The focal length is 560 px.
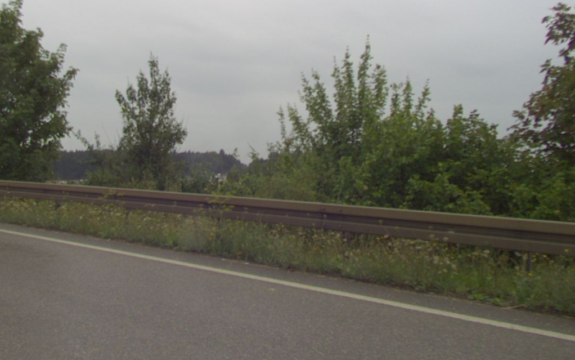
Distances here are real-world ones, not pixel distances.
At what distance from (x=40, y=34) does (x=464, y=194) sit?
15.6 meters

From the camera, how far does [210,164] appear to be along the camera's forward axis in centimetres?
1609

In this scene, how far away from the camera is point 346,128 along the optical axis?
11.9 meters

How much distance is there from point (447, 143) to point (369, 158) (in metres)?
1.82

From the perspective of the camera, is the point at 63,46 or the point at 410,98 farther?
the point at 63,46

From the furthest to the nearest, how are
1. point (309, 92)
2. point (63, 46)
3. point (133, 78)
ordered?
point (63, 46) → point (133, 78) → point (309, 92)

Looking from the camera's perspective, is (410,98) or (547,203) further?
(410,98)

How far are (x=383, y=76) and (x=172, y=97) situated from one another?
670 centimetres

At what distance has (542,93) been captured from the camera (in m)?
10.5

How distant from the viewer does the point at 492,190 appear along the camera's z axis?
28.9 ft

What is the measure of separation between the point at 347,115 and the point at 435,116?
268cm

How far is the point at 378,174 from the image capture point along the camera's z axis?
10.7 meters

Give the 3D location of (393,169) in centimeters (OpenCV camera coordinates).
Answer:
(163, -19, 925)

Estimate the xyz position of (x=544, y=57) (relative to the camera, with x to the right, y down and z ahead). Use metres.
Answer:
(4.28, -2.04, 10.17)

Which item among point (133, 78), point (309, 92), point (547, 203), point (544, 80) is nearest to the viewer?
point (547, 203)

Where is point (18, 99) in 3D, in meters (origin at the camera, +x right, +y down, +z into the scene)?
(-8.17, -2.35, 15.96)

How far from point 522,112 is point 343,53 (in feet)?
13.7

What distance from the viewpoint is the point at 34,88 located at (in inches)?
665

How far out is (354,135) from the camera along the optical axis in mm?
12439

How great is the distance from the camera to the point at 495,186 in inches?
342

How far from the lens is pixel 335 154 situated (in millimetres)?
12314

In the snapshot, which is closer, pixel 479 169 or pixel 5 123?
pixel 479 169

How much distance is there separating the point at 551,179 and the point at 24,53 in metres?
15.4
